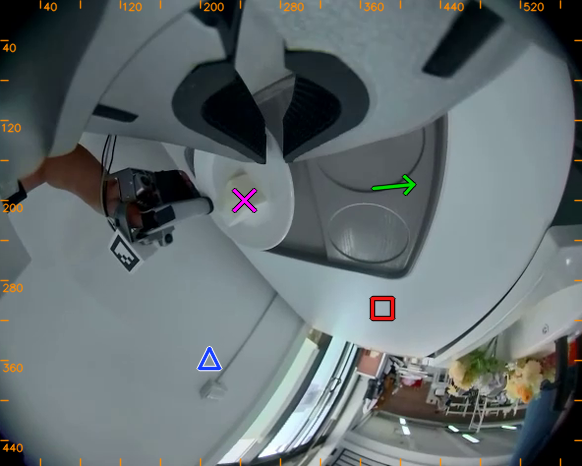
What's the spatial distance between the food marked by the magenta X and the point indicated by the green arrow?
That's roughly 15.1 cm.
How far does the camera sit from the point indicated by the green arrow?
It's roughly 10.2 cm from the lens.
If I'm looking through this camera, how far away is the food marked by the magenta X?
About 13.7 cm.
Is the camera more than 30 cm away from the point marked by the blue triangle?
Yes.
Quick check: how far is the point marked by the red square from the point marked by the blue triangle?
Approximately 63.1 cm.
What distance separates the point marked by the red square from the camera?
It's 29.2 cm away.
